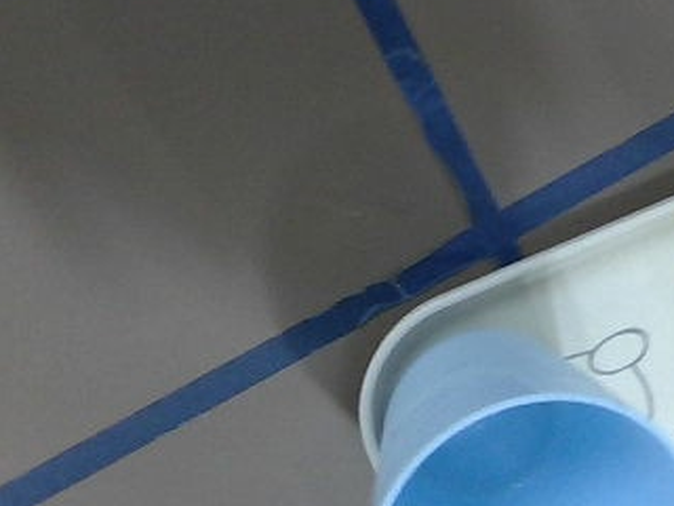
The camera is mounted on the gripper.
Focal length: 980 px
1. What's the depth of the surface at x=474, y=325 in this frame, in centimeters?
28.4cm
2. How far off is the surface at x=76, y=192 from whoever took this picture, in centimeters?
27.5cm
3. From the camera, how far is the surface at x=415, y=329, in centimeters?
28.3cm
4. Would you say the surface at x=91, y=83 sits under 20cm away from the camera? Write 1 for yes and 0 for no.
0
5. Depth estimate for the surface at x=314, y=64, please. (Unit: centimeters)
26.9cm
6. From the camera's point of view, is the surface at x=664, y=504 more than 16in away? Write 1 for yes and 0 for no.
0
